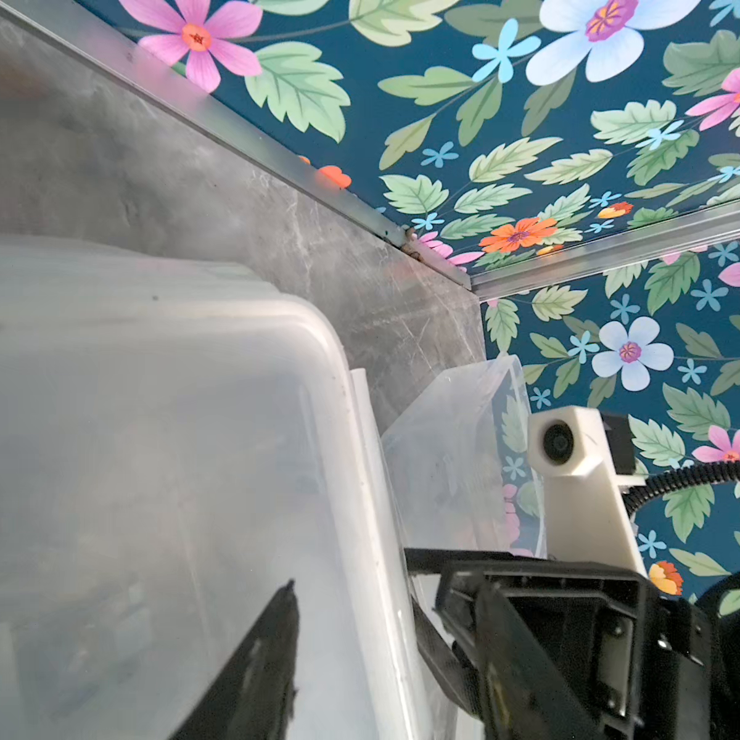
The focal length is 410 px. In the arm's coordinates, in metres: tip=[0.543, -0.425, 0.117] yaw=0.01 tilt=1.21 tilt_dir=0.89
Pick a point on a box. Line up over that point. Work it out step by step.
Box: pixel (77, 448)
Where the gripper would land: (160, 582)
Offset right in the image ≈ -0.034 m
Offset up in the image ≈ 0.037 m
Image right, in the arm's axes = (cos(yaw), sin(yaw)) = (cos(0.01), sin(0.01)) = (1.000, 0.010)
Image up, in the arm's axes = (-sin(yaw), cos(yaw)) = (-0.010, 1.000)
Move = offset right × image right + offset up × image up = -0.034 × (1.000, 0.010) + 0.037 × (-0.010, 1.000) = (-0.034, 0.037) m
Goal = tip + move = (0.543, -0.425) + (-0.034, 0.037) = (0.509, -0.388) m
Length of the move = √((-0.034)² + 0.037²) = 0.050 m
Lined up to begin with (within 0.02 m)? 0.050 ≥ 0.02, so no
